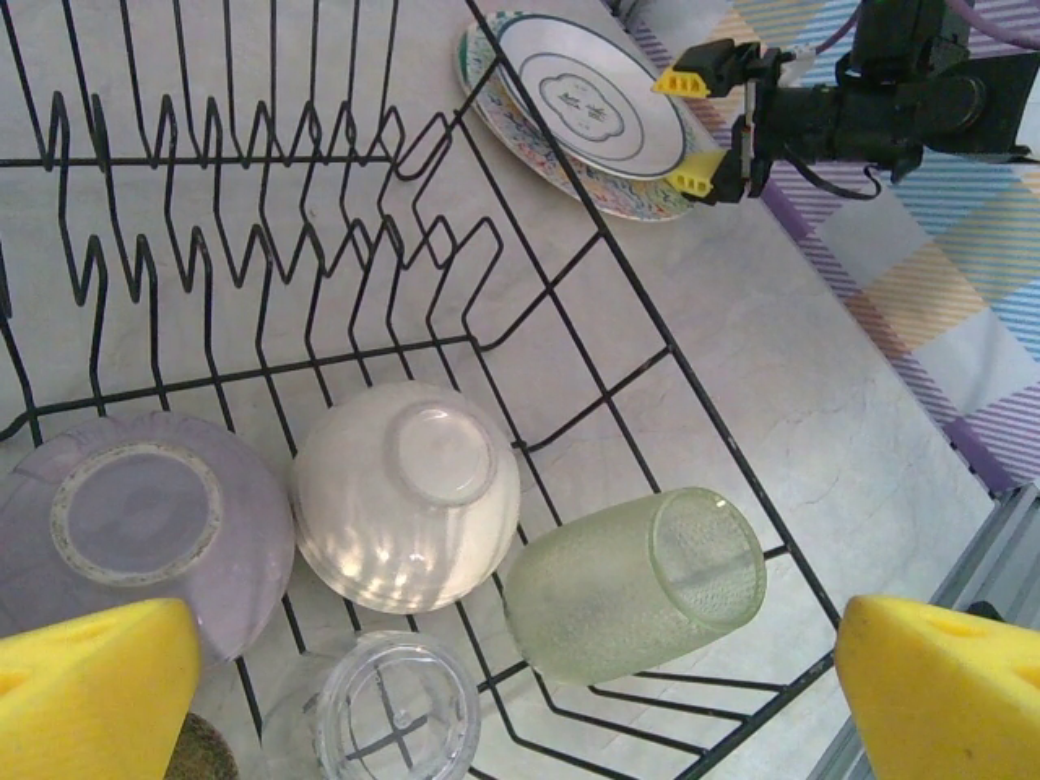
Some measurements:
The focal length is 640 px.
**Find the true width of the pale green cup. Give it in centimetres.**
6.5cm

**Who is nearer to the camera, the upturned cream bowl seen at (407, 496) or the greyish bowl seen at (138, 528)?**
The greyish bowl

